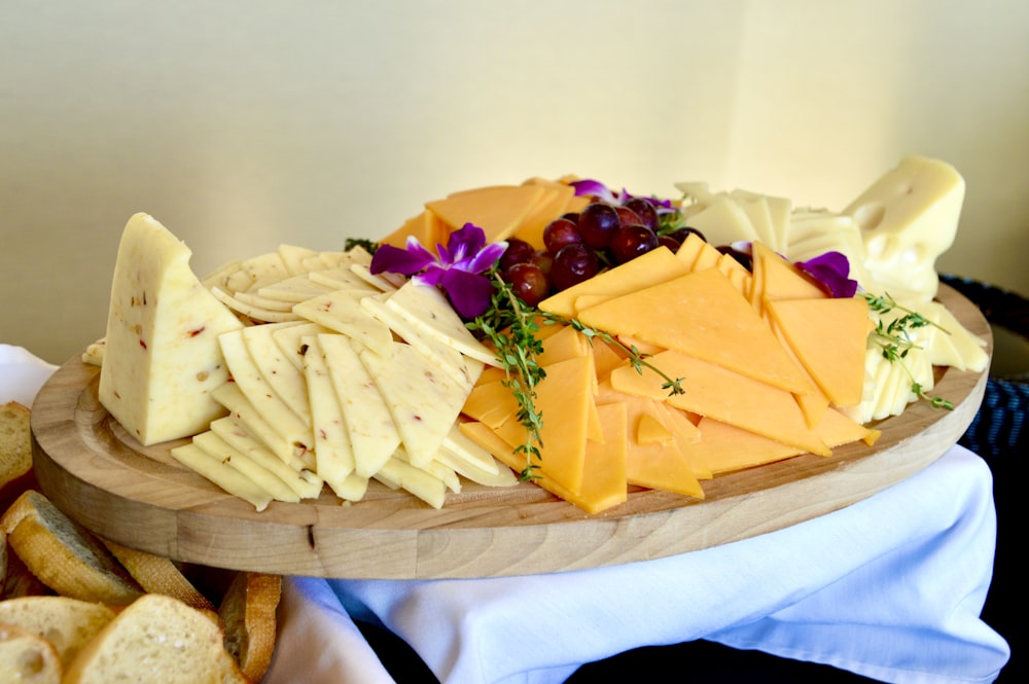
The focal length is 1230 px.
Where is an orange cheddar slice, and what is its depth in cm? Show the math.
Position in the image: (702, 326)
Edges: (584, 310), (811, 386)
Apparent size = √((811 - 584)² + (386 - 310)²) = 239 px
Physical size ≈ 10.8 cm
Depth = focal length · physical size / apparent size = 1230 · 10.8 / 239 = 55.6 cm
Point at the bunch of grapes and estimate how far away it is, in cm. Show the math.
Position in the image: (586, 247)
Edges: (503, 278), (693, 228)
Apparent size = √((693 - 503)² + (278 - 228)²) = 196 px
Physical size ≈ 9.7 cm
Depth = focal length · physical size / apparent size = 1230 · 9.7 / 196 = 60.9 cm
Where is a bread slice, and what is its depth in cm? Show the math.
Position in the image: (157, 575)
Edges: (101, 540), (213, 609)
Apparent size = √((213 - 101)² + (609 - 540)²) = 132 px
Physical size ≈ 5.2 cm
Depth = focal length · physical size / apparent size = 1230 · 5.2 / 132 = 48.5 cm
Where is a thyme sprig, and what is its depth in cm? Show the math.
Position in the image: (523, 356)
Edges: (490, 274), (671, 393)
Apparent size = √((671 - 490)² + (393 - 274)²) = 217 px
Physical size ≈ 9.5 cm
Depth = focal length · physical size / apparent size = 1230 · 9.5 / 217 = 53.8 cm
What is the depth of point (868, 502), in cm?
57.2
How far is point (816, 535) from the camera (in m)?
0.553
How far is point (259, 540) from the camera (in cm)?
47.5
